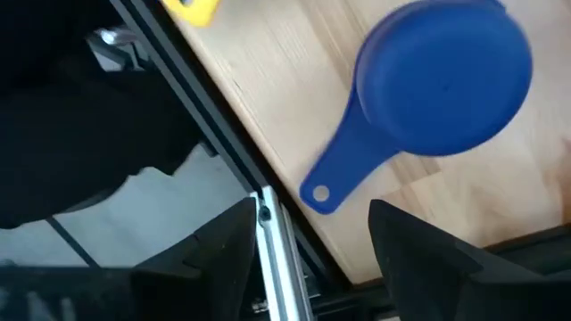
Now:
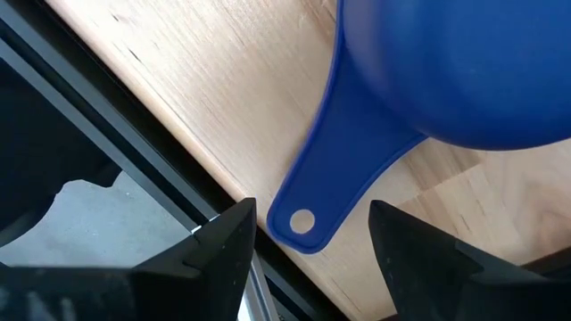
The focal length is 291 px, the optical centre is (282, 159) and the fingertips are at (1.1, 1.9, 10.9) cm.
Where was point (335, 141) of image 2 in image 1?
[346, 146]
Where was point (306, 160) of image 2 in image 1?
[327, 154]
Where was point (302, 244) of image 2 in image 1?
[318, 207]
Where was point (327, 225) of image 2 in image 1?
[337, 198]
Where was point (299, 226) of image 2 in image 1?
[318, 196]
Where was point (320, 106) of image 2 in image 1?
[339, 125]
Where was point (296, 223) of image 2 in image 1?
[317, 194]
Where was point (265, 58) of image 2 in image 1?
[309, 93]
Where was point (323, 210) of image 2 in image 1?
[335, 188]
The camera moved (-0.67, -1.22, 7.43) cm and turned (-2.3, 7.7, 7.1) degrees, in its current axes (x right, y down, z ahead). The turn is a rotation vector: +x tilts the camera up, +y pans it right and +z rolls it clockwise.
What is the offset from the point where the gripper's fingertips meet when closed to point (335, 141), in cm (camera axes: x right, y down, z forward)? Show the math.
In image 1: (346, 146)
Lens distortion: small
Without the rotation = (346, 146) rotated by (2.3, -7.7, -7.1) degrees = (303, 129)
Shift in x = 303 - 335 = -32 px
Pixels from centre = 303 - 282 = 21 px
Depth = (focal length * move right - pixels from centre * move ahead) / shift = (291 * (-0.67) - 21 * 7.43) / (-32) = (-194.97 - 156.03) / (-32) = -351 / (-32) = 11.0 cm
Right of the camera = (x - centre x) * depth / focal length = (335 - 282) * 11.0 / 291 = 2.0 cm
Down from the camera = (y - centre y) * depth / focal length = (141 - 159) * 11.0 / 291 = -0.7 cm
Offset = (right, down, depth) - fingertips = (2.0, -0.7, 11.0) - (1.1, 1.9, 10.9) = (0.9, -2.6, 0.1) cm
Between the fingers? no
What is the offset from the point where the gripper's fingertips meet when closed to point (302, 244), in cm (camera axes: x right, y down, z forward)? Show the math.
In image 1: (318, 207)
Lens distortion: small
Without the rotation = (318, 207) rotated by (2.3, -7.7, -7.1) degrees = (284, 192)
Shift in y = 192 - 244 = -52 px
Pixels from centre = 192 - 159 = 33 px
Depth = (focal length * move down - pixels from centre * move ahead) / shift = (291 * (-1.22) - 33 * 7.43) / (-52) = (-355.02 - 245.19) / (-52) = -600.21 / (-52) = 11.5 cm
Right of the camera = (x - centre x) * depth / focal length = (302 - 282) * 11.5 / 291 = 0.8 cm
Down from the camera = (y - centre y) * depth / focal length = (244 - 159) * 11.5 / 291 = 3.4 cm
Offset = (right, down, depth) - fingertips = (0.8, 3.4, 11.5) - (1.1, 1.9, 10.9) = (-0.3, 1.5, 0.6) cm
Between the fingers? maybe
